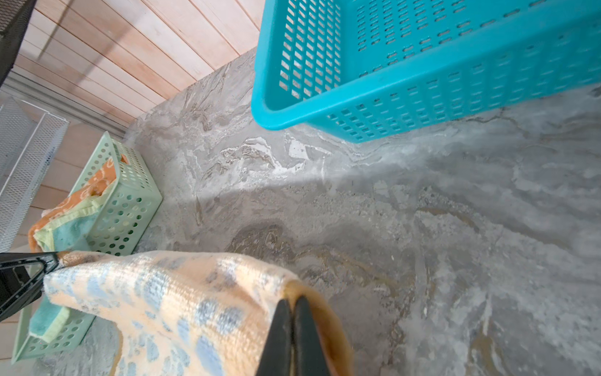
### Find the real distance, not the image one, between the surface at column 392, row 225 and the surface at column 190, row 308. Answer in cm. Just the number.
15

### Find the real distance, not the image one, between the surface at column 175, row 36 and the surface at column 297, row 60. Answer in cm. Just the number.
36

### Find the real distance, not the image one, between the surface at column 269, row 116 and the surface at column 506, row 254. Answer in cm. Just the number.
17

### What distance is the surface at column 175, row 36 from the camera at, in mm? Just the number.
436

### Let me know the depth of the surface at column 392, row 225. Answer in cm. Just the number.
20

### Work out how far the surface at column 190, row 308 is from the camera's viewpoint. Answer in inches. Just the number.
6

